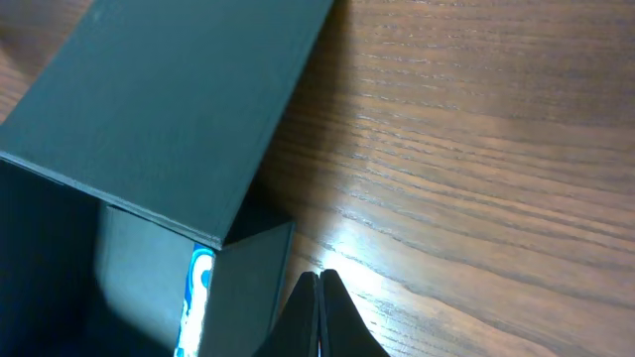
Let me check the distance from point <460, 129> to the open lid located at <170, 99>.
0.169m

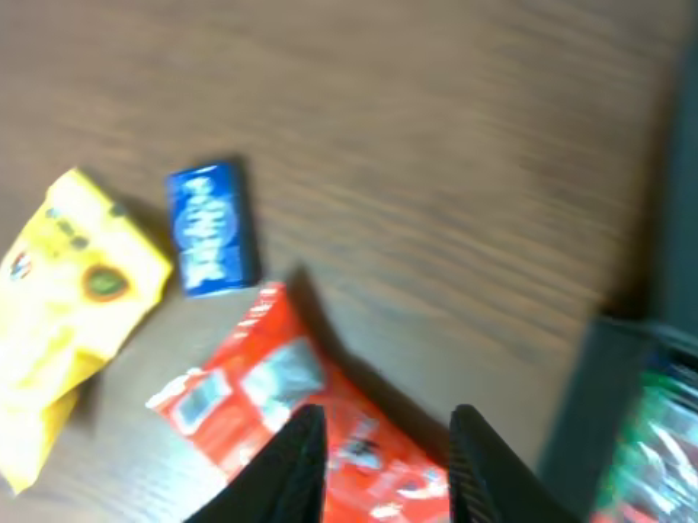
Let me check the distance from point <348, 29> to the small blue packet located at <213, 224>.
0.150m

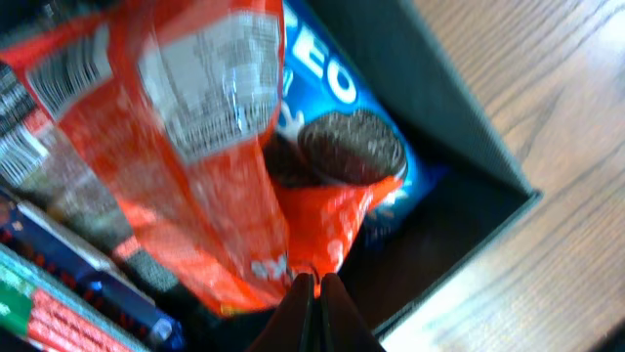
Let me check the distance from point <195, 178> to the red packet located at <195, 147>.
0.010m

